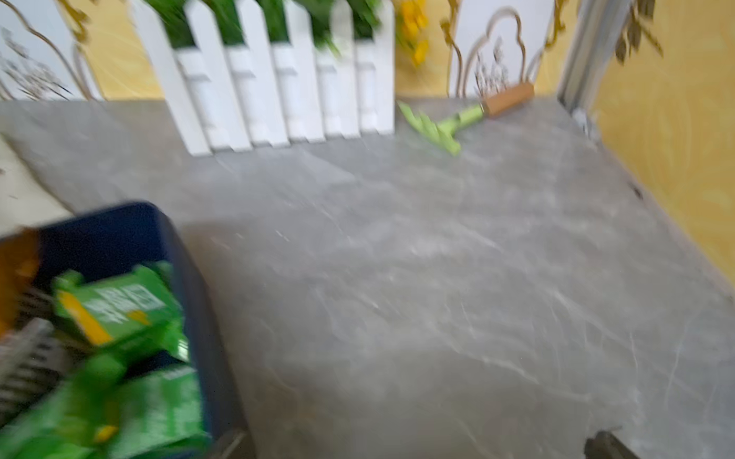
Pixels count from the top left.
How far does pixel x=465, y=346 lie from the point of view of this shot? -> 21.3 centimetres
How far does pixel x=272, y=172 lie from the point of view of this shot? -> 34.8 centimetres
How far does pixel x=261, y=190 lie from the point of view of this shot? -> 32.9 centimetres
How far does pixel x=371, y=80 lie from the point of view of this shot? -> 35.9 centimetres
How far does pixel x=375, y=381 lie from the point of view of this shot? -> 20.1 centimetres
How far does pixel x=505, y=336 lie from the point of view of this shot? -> 21.6 centimetres
